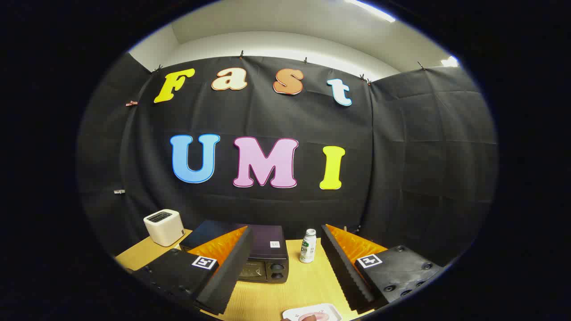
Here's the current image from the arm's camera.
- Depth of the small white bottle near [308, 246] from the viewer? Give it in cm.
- 48.2 centimeters.
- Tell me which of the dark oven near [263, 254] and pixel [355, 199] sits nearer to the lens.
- The dark oven near [263, 254].
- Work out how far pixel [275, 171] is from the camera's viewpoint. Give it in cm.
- 82.9 centimeters.
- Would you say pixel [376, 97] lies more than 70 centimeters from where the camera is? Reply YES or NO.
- YES.
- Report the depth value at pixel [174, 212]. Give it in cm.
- 58.4 centimeters.
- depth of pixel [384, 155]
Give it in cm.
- 94.0 centimeters.
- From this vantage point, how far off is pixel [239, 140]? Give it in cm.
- 78.5 centimeters.
